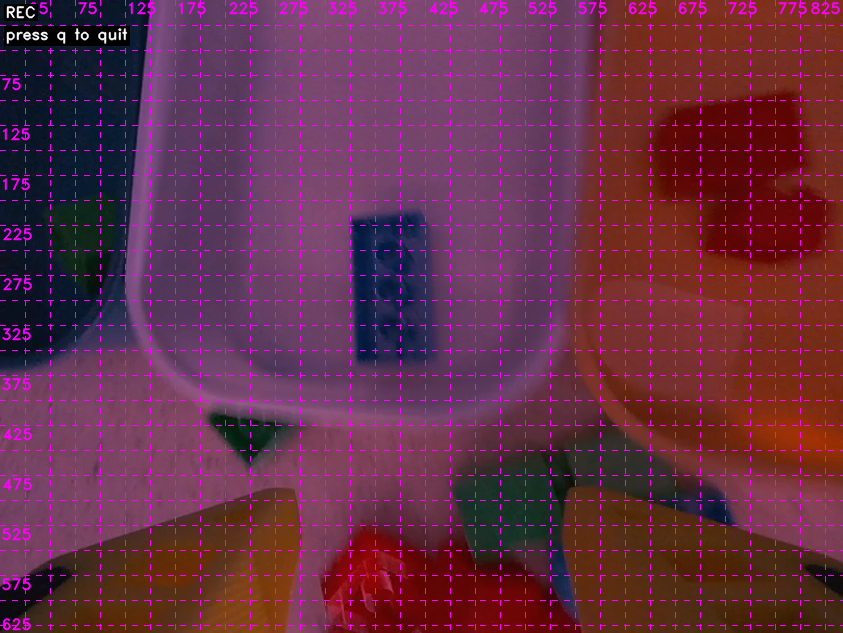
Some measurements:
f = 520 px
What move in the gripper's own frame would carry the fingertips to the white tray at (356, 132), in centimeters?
3.5 left, 4.4 up, 19.7 forward
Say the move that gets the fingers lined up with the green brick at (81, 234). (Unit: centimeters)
16.0 left, 0.5 up
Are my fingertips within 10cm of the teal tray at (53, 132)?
no
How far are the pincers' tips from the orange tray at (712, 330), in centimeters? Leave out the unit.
17.8
